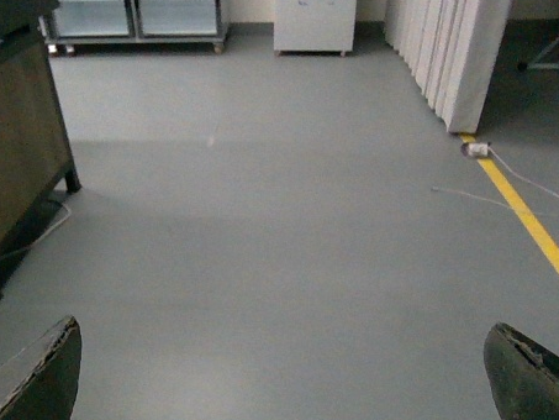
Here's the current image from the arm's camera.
ok so the surface at (520, 413) and the surface at (37, 69), which one is further away from the camera in this shot Answer: Probably the surface at (37, 69).
What depth would a depth sensor at the camera report for the surface at (73, 346)? Answer: Looks like 0.091 m.
I'd like the distance from the camera to the surface at (68, 386). Answer: I'd estimate 0.088 m.
Based on this photo, what's the distance between the surface at (68, 386) and the surface at (520, 413)? Answer: Looks like 0.083 m.
What's the depth to the surface at (9, 376)? Answer: It's 0.075 m away.
